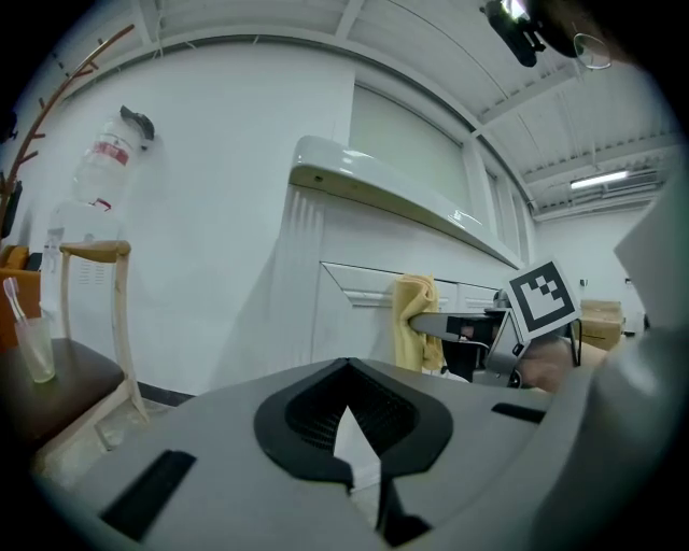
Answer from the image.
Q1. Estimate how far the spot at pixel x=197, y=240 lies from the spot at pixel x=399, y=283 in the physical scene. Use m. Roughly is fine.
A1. 0.75 m

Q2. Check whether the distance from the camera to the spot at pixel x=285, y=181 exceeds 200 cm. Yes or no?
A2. No

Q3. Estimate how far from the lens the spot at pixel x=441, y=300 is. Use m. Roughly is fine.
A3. Estimated at 0.28 m.

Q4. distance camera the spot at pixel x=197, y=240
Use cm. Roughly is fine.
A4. The depth is 52 cm.

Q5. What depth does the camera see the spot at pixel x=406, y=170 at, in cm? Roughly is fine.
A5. Approximately 108 cm.

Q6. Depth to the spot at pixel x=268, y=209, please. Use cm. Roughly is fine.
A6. 62 cm from the camera.

